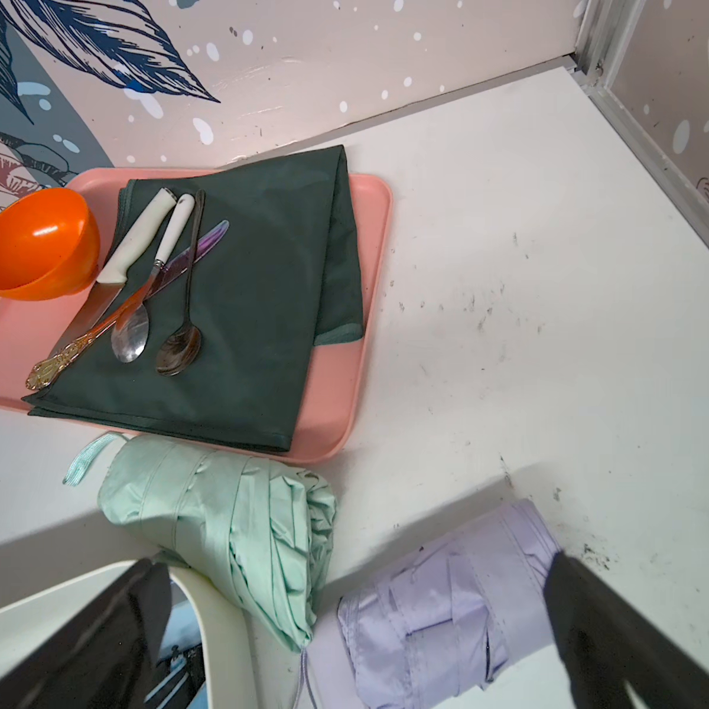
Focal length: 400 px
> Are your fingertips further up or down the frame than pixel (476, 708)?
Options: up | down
up
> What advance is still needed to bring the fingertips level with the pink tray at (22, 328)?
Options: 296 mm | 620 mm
296 mm
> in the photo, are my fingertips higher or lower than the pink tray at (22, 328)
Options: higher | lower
lower
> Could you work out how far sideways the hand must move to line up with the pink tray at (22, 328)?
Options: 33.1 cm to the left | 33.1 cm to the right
33.1 cm to the left
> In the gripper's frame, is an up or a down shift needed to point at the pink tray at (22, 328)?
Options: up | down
down
